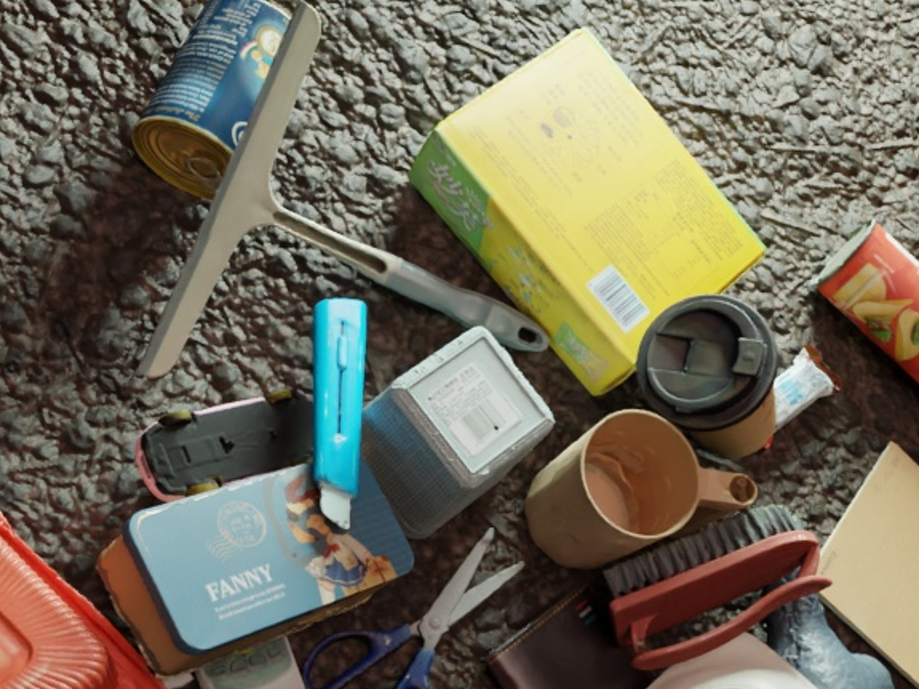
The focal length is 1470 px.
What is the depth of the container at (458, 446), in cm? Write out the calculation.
Edge pixels: (379, 486), (526, 377)
Actual size across the view ≈ 11.4 cm
Apparent size = √((526 - 379)² + (486 - 377)²) = 183 px
Distance from the camera = focal length · actual size / apparent size = 1470 · 11.4 / 183 = 91.6 cm
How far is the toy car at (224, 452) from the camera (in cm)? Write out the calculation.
Edge pixels: (136, 466), (312, 415)
Actual size across the view ≈ 11.2 cm
Apparent size = √((312 - 136)² + (466 - 415)²) = 183 px
Distance from the camera = focal length · actual size / apparent size = 1470 · 11.2 / 183 = 90.0 cm
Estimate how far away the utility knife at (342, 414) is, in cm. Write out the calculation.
Edge pixels: (340, 298), (338, 528)
Actual size across the view ≈ 13.8 cm
Apparent size = √((340 - 338)² + (528 - 298)²) = 230 px
Distance from the camera = focal length · actual size / apparent size = 1470 · 13.8 / 230 = 88.2 cm
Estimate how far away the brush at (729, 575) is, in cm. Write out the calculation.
Edge pixels: (612, 627), (819, 544)
Actual size across the view ≈ 14.5 cm
Apparent size = √((819 - 612)² + (627 - 544)²) = 223 px
Distance from the camera = focal length · actual size / apparent size = 1470 · 14.5 / 223 = 95.6 cm
